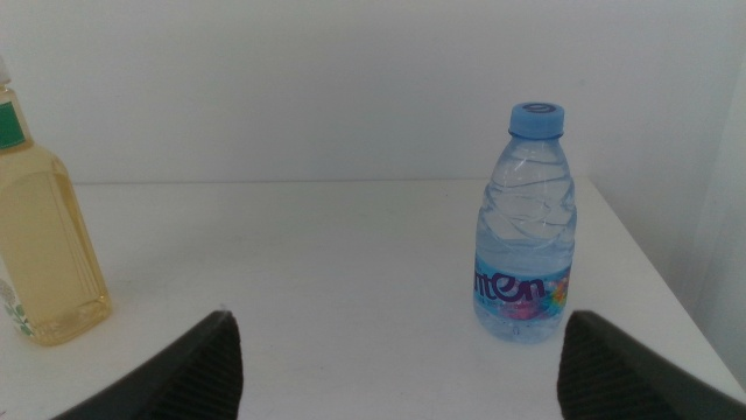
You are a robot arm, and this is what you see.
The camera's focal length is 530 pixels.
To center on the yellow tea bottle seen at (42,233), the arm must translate left.
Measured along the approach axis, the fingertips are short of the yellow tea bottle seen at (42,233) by twenty-three centimetres.
